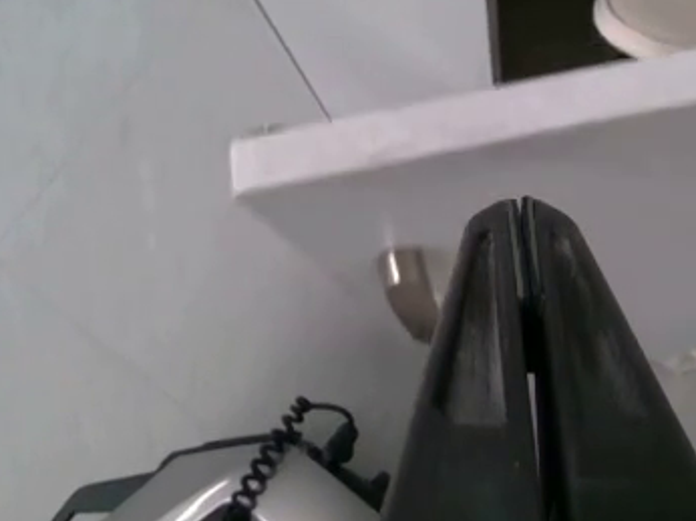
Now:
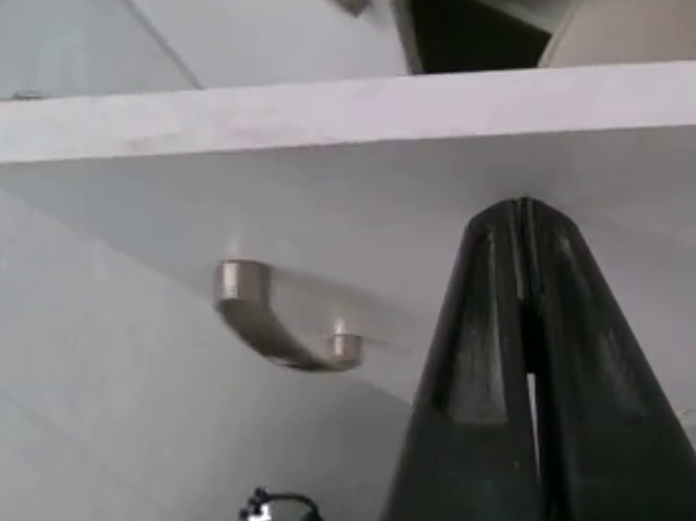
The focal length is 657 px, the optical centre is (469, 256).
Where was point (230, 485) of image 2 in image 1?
[270, 397]
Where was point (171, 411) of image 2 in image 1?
[213, 330]
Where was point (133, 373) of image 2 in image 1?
[178, 293]
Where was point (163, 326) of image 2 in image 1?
[207, 251]
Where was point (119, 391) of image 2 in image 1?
[164, 310]
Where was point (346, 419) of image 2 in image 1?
[378, 345]
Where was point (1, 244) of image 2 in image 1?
[54, 167]
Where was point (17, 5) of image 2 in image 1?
out of view
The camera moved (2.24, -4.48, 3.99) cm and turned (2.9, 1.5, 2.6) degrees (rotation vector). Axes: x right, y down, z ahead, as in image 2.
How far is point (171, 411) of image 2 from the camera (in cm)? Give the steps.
Same point in image 1: (213, 330)
Lens distortion: small
With the camera's turn undone = (213, 330) rotated by (-2.9, -1.5, -2.6) degrees = (195, 377)
Shift in y = 377 - 411 = -34 px
Pixels from centre = 377 - 256 = 121 px
Depth = (focal length * move down - pixels from centre * move ahead) / shift = (657 * (-4.48) - 121 * 3.99) / (-34) = (-2943.36 - 482.79) / (-34) = -3426.15 / (-34) = 100.8 cm
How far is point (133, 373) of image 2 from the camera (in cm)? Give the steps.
Same point in image 1: (178, 293)
Lens distortion: small
With the camera's turn undone = (178, 293) rotated by (-2.9, -1.5, -2.6) degrees = (159, 341)
Shift in y = 341 - 373 = -32 px
Pixels from centre = 341 - 256 = 85 px
Depth = (focal length * move down - pixels from centre * move ahead) / shift = (657 * (-4.48) - 85 * 3.99) / (-32) = (-2943.36 - 339.15) / (-32) = -3282.51 / (-32) = 102.6 cm
